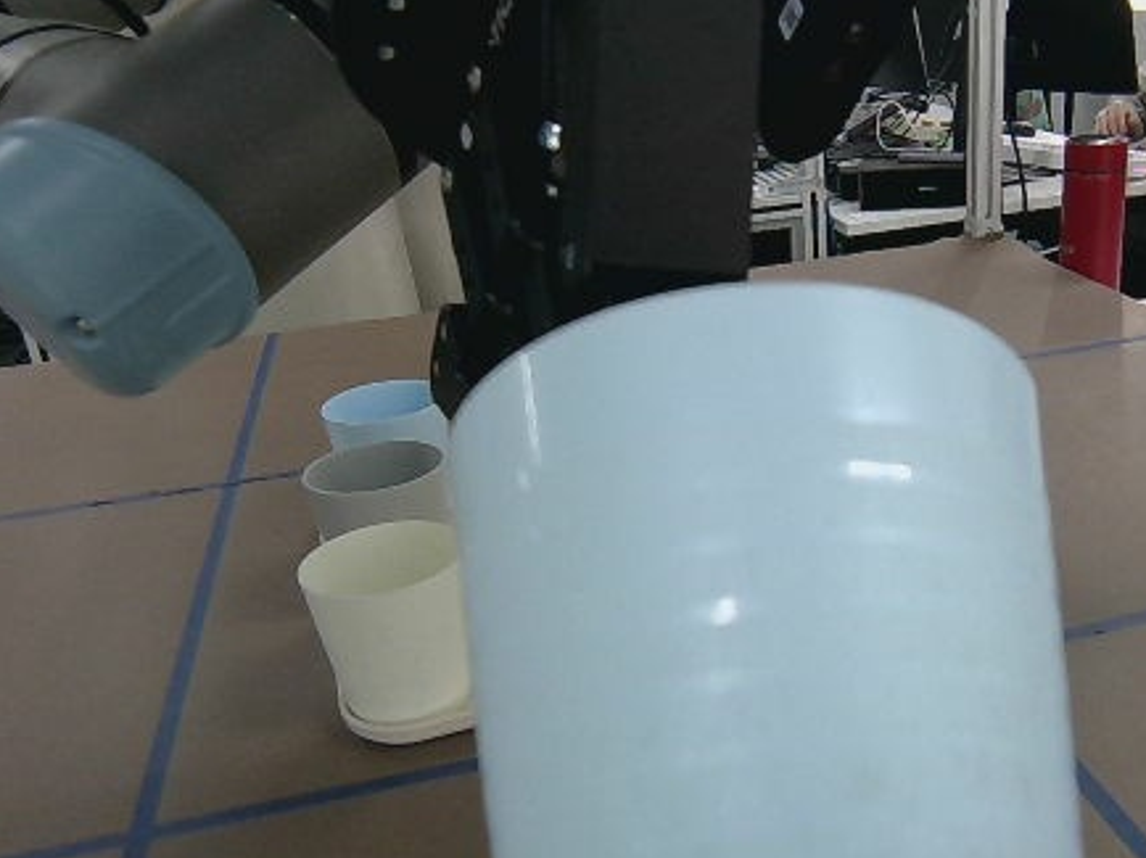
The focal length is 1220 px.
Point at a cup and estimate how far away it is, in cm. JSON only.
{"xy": [761, 582], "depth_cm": 14.1}
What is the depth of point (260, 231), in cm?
29.4
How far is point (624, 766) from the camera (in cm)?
14.1
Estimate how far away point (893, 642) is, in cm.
14.2
